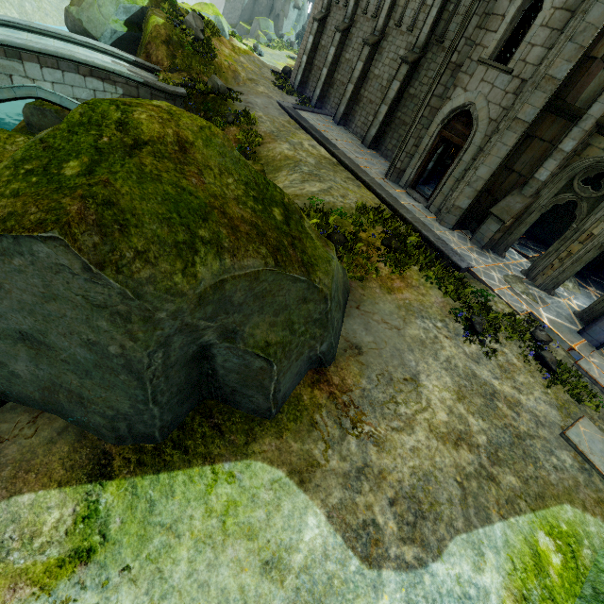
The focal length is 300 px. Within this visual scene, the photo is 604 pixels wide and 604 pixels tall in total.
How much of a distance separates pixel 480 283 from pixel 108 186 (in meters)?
10.8

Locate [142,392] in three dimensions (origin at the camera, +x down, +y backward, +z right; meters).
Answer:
(1.12, -3.76, -1.99)

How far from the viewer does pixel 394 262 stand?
9.38 meters

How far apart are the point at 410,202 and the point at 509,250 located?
468 cm

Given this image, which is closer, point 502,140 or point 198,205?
point 198,205

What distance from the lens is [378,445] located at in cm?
546

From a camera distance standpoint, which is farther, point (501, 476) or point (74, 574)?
point (501, 476)

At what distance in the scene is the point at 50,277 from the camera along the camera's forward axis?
3205 millimetres

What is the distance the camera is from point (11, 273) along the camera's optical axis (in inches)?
128

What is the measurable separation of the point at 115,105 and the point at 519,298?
11817 mm

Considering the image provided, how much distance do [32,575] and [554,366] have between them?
1091cm

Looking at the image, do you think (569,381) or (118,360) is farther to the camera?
(569,381)

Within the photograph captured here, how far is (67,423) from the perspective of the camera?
4293 mm

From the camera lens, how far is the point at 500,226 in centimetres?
1138

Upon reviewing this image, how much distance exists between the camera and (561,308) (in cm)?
1058

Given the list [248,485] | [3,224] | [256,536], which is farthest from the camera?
[248,485]

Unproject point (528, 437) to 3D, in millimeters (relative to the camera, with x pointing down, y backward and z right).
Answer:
(2969, -6621, 4976)

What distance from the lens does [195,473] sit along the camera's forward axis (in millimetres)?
4336

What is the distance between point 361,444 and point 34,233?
215 inches

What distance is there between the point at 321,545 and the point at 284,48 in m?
58.8

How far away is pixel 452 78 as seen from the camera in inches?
467

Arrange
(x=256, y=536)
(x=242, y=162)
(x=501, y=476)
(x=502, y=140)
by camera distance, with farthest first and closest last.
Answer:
(x=502, y=140), (x=501, y=476), (x=242, y=162), (x=256, y=536)

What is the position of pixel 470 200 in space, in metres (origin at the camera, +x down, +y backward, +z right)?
(-4.02, -11.95, 6.67)
